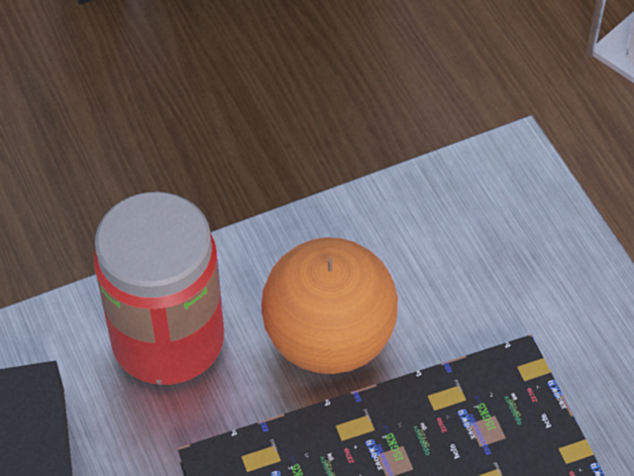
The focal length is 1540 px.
To fit around the jar, the fingers should spread 6.6 centimetres.
Looking through the camera, the jar is about 82.2 centimetres away.
